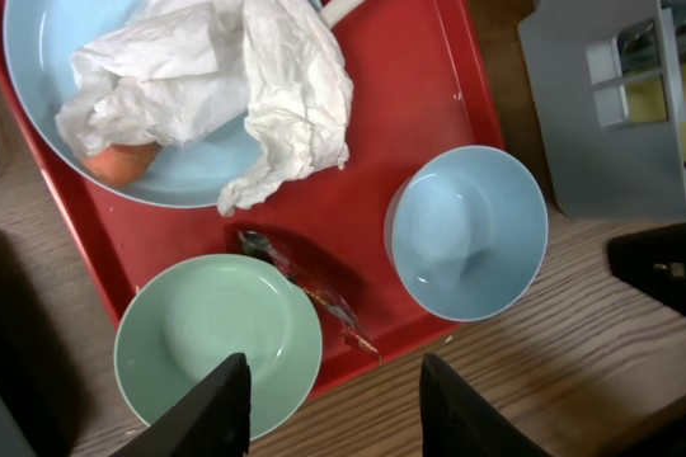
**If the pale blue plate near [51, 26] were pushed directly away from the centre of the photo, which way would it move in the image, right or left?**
Left

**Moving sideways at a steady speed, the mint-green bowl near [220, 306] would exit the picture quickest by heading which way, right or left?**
Left

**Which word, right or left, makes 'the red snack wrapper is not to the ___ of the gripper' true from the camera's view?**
Right

